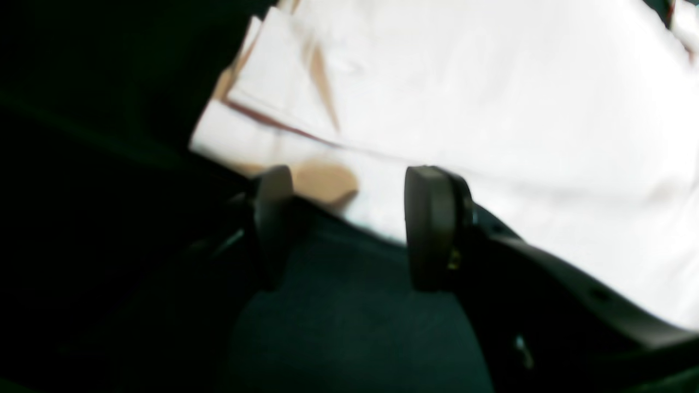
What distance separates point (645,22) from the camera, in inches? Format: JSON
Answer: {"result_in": 12.5}
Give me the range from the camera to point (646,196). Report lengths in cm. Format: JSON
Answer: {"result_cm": 25.2}
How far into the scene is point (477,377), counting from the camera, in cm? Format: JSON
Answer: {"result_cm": 16.6}
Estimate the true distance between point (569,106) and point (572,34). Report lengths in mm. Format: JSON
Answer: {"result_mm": 75}
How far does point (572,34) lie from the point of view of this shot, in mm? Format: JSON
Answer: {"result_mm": 257}
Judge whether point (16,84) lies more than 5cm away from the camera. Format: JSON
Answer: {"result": true}
